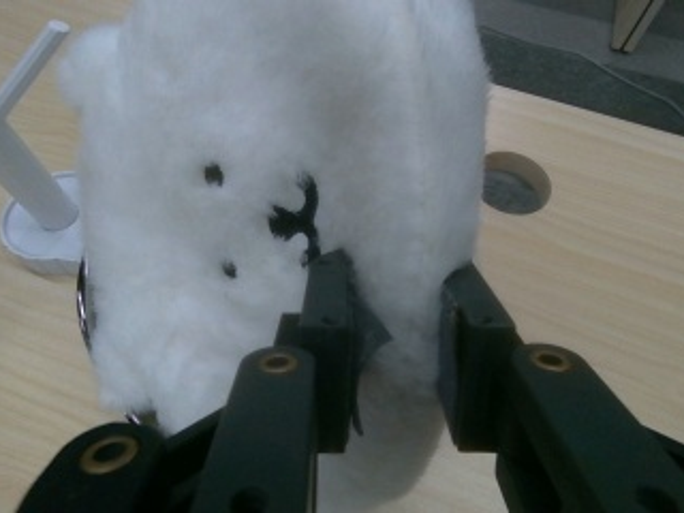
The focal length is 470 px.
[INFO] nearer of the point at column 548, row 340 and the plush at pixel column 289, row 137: The plush at pixel column 289, row 137.
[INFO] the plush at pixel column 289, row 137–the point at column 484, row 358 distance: 5.4 centimeters.
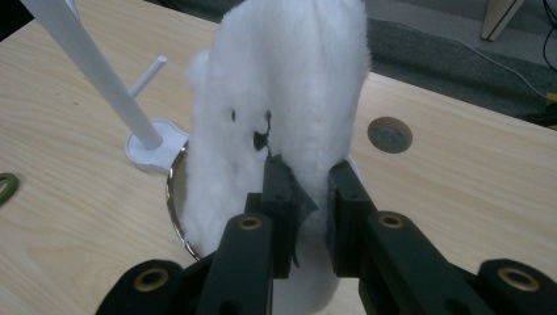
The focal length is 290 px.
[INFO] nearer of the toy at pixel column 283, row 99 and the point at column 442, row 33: The toy at pixel column 283, row 99.
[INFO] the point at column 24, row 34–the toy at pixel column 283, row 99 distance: 52.7 centimeters.
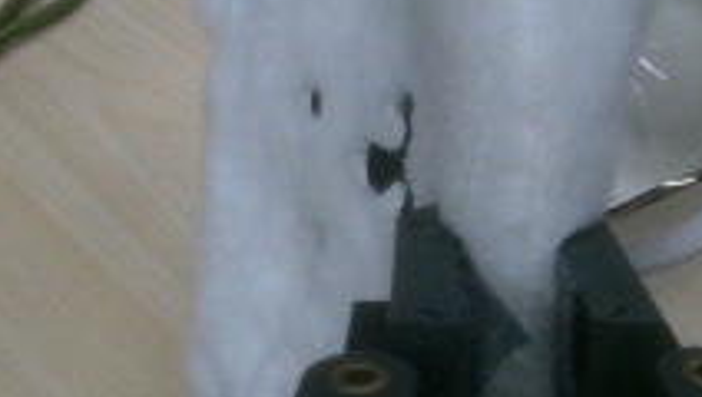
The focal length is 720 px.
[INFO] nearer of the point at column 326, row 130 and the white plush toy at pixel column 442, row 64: The white plush toy at pixel column 442, row 64.
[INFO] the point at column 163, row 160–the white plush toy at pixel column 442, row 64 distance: 28.0 centimeters.
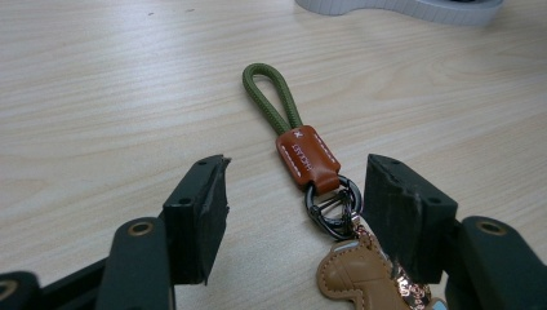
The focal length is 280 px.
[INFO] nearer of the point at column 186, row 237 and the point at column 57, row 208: The point at column 186, row 237.
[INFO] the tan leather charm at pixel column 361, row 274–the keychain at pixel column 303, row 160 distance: 5.9 centimeters.
